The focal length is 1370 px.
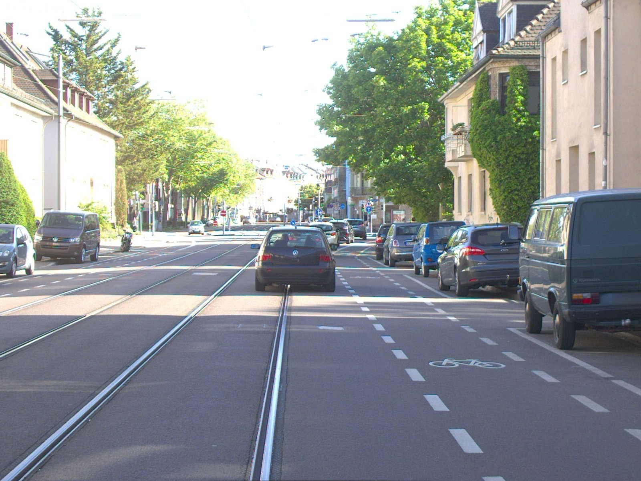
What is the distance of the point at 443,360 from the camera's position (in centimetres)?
1541

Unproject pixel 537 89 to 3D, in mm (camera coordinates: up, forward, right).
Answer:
(4937, 45180, 7127)

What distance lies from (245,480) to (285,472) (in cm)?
38

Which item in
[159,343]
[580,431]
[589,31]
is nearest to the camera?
[580,431]

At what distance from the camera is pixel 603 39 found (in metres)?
31.9

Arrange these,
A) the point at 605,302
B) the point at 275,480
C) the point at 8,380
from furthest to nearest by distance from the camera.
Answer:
the point at 605,302 > the point at 8,380 > the point at 275,480

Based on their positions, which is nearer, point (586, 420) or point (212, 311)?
point (586, 420)

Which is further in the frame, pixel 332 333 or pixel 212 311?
pixel 212 311

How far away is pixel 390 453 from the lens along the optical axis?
923 centimetres

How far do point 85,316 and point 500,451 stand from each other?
13181 millimetres

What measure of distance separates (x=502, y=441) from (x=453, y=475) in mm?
1399

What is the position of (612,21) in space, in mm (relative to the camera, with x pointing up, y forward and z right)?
(4880, 30833, 6561)

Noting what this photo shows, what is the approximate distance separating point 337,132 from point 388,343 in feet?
166

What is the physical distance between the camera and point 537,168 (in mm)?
45344

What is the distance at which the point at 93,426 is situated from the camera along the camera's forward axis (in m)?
10.5

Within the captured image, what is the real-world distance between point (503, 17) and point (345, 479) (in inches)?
1960

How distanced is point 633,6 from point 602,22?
2.40m

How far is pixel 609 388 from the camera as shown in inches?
520

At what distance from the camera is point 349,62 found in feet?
221

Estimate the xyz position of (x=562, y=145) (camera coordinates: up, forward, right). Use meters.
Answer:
(2.54, 36.90, 6.51)

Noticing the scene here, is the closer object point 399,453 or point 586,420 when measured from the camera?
point 399,453

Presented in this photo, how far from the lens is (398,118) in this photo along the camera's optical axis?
62405 mm

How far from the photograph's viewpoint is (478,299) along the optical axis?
27965mm
